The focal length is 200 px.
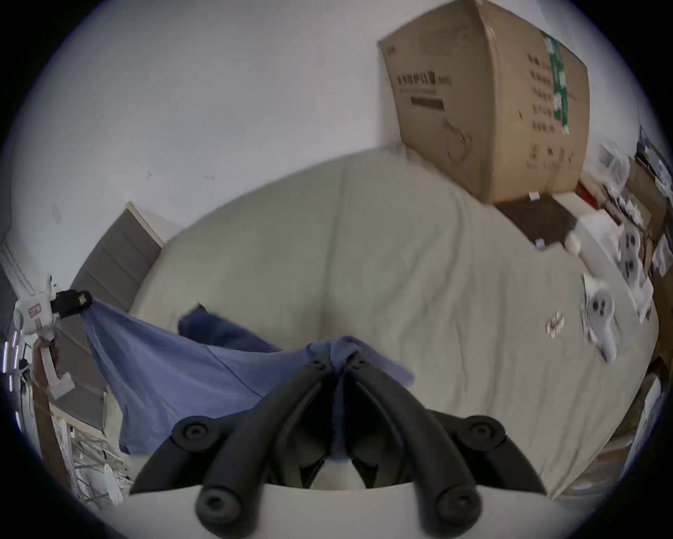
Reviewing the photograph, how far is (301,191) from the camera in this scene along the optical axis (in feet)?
2.16

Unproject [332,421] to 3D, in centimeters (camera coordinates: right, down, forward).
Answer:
(-0.2, 7.8, 8.4)

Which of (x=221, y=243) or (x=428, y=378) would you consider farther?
(x=221, y=243)

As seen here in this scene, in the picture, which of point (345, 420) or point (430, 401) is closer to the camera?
point (345, 420)

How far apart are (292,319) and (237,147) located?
835 millimetres

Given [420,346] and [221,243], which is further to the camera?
[221,243]

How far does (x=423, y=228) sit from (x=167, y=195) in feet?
4.05

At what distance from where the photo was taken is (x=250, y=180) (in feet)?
2.79

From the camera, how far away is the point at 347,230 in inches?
17.51

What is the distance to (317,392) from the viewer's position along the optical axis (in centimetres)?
7.6

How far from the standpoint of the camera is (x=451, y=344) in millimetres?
234

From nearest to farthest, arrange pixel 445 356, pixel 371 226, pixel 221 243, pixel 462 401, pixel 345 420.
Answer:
pixel 345 420, pixel 462 401, pixel 445 356, pixel 371 226, pixel 221 243

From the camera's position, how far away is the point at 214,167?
763 millimetres

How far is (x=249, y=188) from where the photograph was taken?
878mm

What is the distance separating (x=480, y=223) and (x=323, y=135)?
28.75 inches

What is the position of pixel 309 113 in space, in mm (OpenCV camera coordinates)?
(-113, -658, 666)

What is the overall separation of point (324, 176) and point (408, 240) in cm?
46.2

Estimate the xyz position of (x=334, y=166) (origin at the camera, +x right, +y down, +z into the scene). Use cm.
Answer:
(-0.8, -41.5, 73.3)

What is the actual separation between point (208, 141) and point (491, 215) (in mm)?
1092

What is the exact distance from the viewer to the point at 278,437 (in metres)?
0.04

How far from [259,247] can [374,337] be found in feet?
1.27

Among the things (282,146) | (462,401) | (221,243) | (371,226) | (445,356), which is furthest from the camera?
(282,146)

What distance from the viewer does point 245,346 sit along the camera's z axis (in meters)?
0.31
